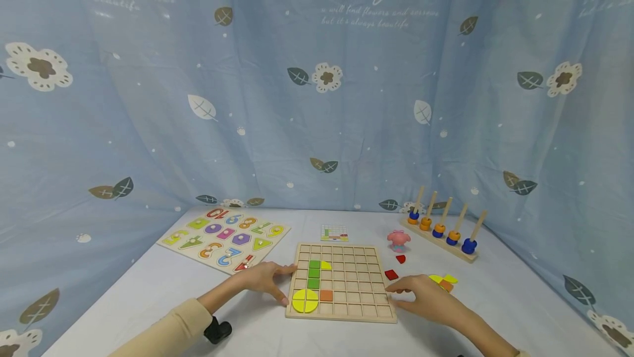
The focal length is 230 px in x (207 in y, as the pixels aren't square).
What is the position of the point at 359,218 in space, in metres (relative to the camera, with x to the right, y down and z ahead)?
(0.135, 0.149, 0.773)

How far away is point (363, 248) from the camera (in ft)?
2.064

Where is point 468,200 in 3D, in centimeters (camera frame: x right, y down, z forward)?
(49.3, 8.2, 75.9)

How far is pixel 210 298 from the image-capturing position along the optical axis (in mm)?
377

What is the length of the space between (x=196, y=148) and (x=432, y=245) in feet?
2.412

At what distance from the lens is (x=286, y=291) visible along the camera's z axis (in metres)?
0.497

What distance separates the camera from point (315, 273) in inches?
21.40

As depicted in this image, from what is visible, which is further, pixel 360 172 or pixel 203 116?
pixel 360 172

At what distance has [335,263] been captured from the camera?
1.885 feet

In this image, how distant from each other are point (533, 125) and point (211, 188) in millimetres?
916

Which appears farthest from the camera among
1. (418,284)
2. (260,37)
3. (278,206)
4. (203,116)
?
(278,206)

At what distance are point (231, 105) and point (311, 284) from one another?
1.799 feet

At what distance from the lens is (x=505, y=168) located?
24.94 inches

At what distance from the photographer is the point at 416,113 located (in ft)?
2.126

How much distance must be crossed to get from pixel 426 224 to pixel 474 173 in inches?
9.21

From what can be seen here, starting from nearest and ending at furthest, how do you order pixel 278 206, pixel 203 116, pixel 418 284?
1. pixel 418 284
2. pixel 203 116
3. pixel 278 206

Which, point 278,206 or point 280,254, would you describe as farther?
point 278,206

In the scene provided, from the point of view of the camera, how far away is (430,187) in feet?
2.525

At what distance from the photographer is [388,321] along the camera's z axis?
44.8cm

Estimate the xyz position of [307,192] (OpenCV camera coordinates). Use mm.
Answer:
(-41, 54, 781)

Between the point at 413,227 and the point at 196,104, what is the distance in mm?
741

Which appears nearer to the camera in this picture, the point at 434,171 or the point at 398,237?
the point at 398,237

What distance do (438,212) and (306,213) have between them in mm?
457
